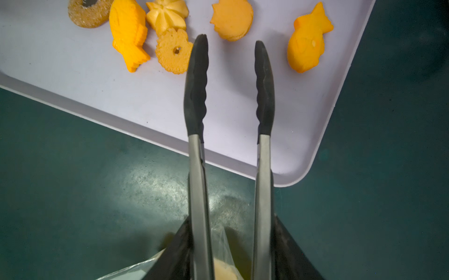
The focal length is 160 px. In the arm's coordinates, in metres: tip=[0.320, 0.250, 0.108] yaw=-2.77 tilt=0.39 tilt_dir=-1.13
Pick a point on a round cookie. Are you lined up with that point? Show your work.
Round cookie: at (231, 19)
Where the gripper would land: (233, 175)
Error right in the image ≈ -0.003 m
Error up in the image ≈ 0.157 m
Image right, in the arm's axes = (cos(yaw), sin(yaw)) = (cos(-2.77), sin(-2.77)) = (-0.932, -0.363)
Image up, in the arm's axes = (-sin(yaw), cos(yaw)) = (0.363, -0.932)
Move = error right × image right + error up × image up = -0.003 × (-0.932, -0.363) + 0.157 × (0.363, -0.932) = (0.060, -0.145) m
Target = tip + move = (0.320, 0.250) + (0.060, -0.145) = (0.380, 0.105) m
Distance to move = √(0.060² + (-0.145)²) = 0.157 m
Lined up (within 0.02 m)? 0.157 ≥ 0.02, so no
